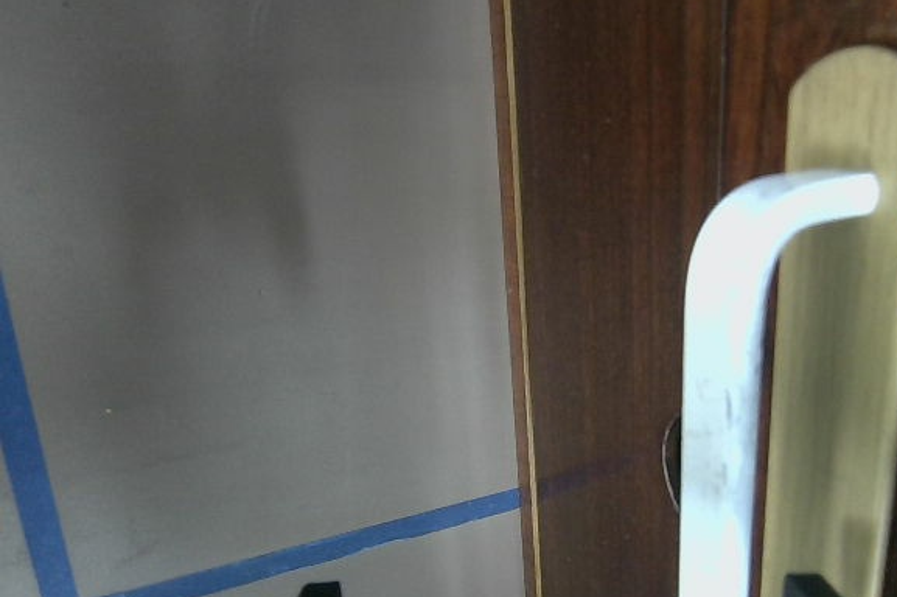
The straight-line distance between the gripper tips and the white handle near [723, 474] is 51 mm.
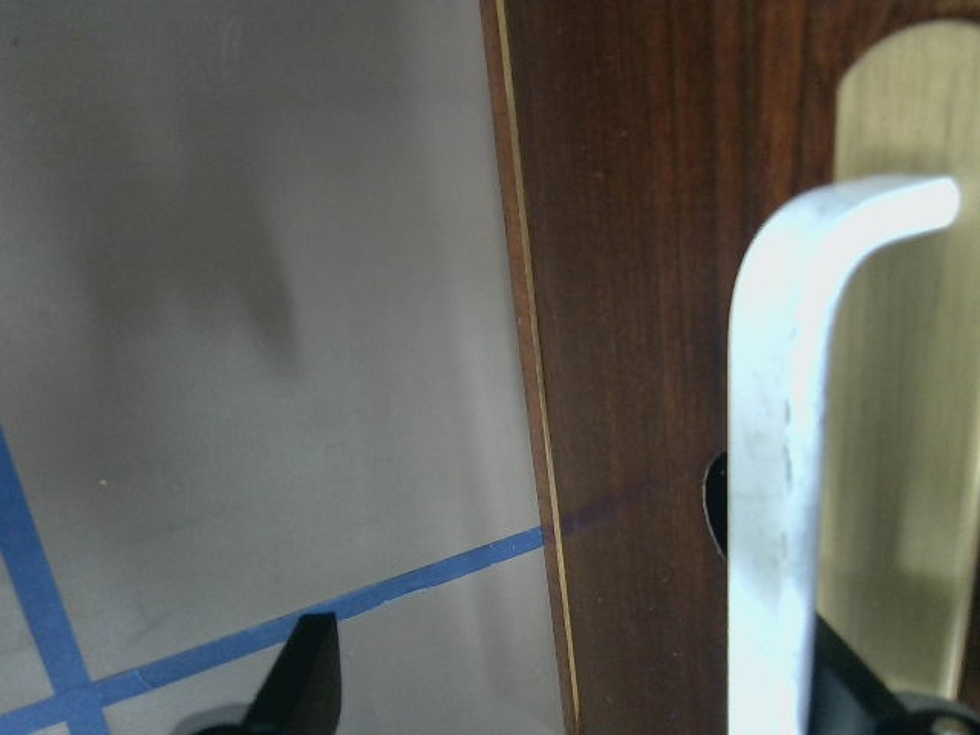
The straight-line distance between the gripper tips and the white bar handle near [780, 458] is 76 mm.
